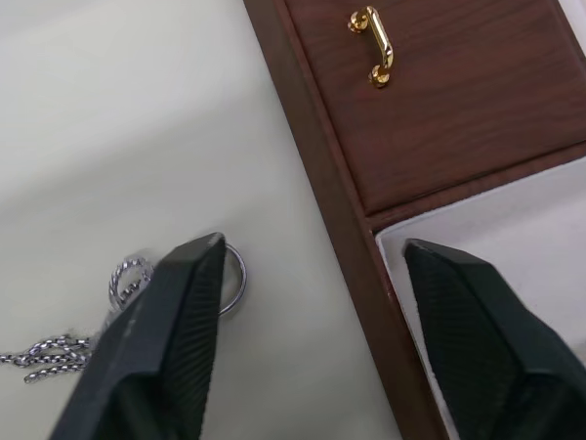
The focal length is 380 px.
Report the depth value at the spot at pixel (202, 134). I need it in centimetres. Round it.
around 12 cm
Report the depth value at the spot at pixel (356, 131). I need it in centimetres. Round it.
around 9 cm
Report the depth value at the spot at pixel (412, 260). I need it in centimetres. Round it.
around 11 cm
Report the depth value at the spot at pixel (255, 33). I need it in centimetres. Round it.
around 12 cm
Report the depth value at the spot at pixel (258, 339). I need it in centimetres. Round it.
around 11 cm
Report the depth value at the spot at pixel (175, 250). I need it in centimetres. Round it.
around 10 cm
